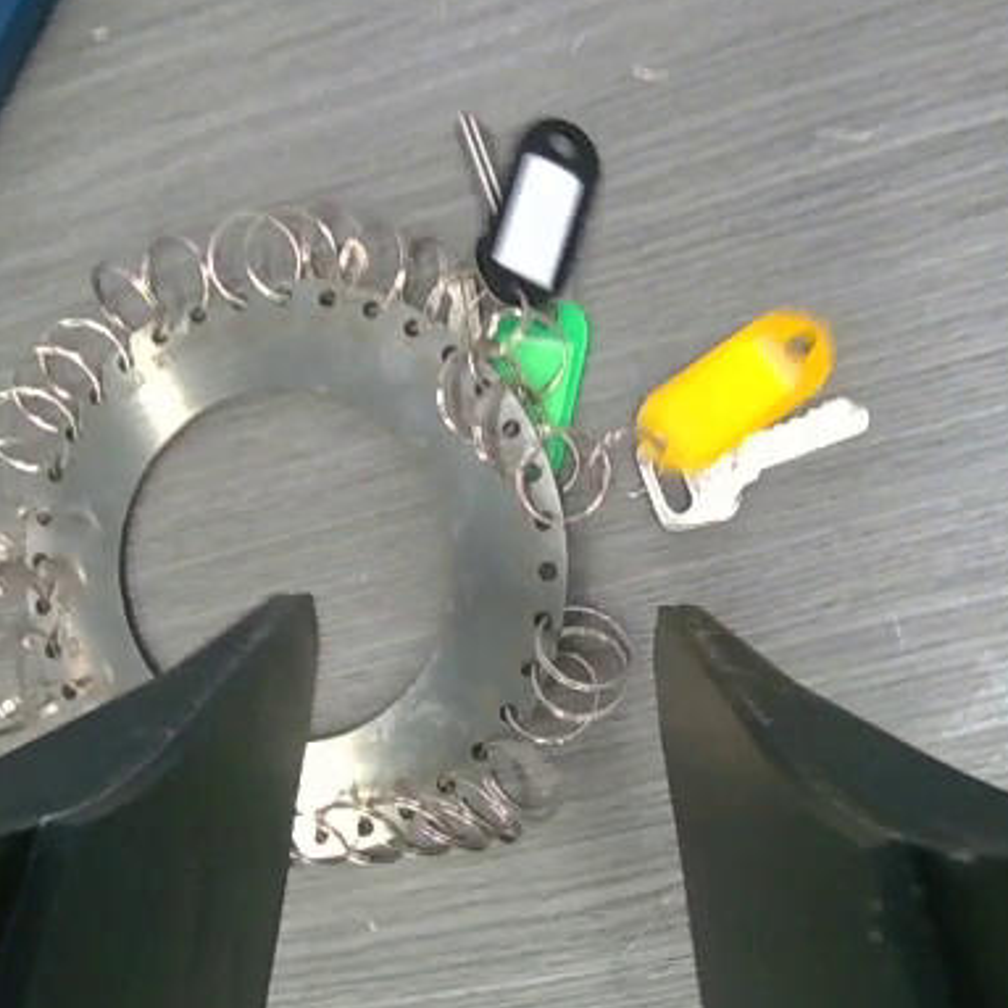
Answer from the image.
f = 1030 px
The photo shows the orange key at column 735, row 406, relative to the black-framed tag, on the right.
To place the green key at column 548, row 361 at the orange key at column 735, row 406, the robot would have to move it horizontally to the right in the image.
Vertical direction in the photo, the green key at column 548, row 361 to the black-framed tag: up.
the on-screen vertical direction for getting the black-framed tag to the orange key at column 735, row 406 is down
